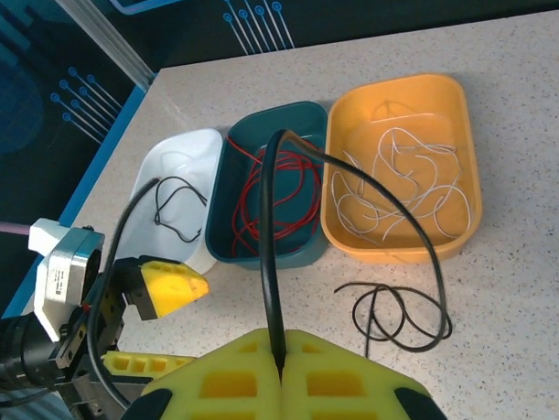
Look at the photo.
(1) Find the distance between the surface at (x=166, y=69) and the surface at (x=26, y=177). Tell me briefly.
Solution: About 0.397 m, straight-line.
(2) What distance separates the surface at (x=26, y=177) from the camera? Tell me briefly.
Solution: 0.710 m.
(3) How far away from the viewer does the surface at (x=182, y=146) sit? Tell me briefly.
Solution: About 0.622 m.
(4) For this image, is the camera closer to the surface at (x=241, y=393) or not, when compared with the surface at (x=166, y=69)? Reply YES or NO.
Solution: YES.
